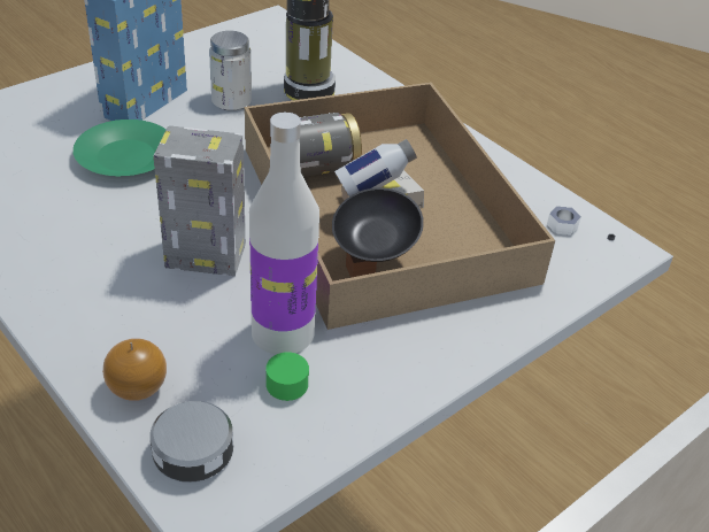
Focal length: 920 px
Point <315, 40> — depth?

1.43 m

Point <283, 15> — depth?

1.73 m

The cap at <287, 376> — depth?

1.02 m

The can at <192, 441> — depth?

0.94 m

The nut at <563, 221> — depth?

1.27 m

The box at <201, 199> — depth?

1.10 m

